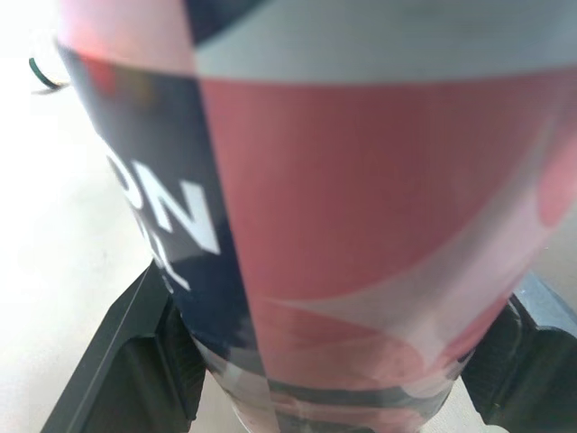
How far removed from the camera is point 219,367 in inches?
2.51

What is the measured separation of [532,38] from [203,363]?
0.240 feet

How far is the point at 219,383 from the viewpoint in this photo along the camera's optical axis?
7.1 centimetres

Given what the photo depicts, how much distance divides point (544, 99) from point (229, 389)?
0.07m

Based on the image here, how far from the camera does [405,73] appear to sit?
0.04 metres

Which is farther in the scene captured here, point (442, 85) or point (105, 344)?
point (105, 344)

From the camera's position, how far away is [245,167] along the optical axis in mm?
42

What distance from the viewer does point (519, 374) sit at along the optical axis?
2.40 inches

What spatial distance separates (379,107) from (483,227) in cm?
2.3

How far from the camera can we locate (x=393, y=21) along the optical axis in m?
0.03

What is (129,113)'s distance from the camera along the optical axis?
1.71 inches

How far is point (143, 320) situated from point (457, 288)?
5.1 centimetres

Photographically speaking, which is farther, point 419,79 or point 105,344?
point 105,344

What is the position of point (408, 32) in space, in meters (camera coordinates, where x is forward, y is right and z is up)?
(0.035, 0.012, 0.018)

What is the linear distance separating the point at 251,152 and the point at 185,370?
4.7 cm

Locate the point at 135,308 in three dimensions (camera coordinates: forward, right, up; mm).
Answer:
(63, -27, -17)

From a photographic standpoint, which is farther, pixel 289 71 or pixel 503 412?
pixel 503 412

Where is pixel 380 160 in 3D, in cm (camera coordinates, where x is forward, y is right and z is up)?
(4.0, 1.0, 0.6)

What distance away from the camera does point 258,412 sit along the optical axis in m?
0.07

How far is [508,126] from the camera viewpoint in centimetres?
4.0
